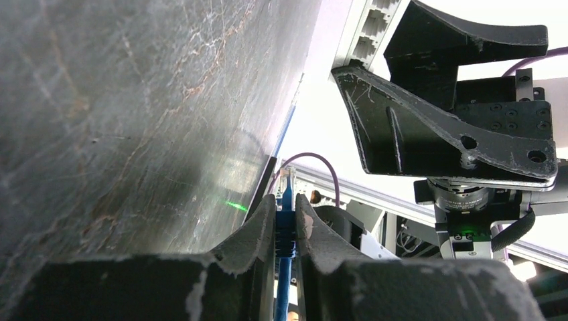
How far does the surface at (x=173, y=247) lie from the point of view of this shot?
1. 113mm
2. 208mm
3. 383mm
1. 113mm
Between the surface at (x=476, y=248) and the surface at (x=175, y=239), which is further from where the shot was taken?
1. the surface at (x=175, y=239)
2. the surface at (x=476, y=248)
2. the surface at (x=476, y=248)
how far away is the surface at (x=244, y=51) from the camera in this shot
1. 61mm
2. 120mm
2. 120mm
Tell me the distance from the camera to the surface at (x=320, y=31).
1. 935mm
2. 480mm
2. 480mm
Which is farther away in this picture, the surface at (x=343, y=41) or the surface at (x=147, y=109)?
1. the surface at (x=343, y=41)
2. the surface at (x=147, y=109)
1. the surface at (x=343, y=41)
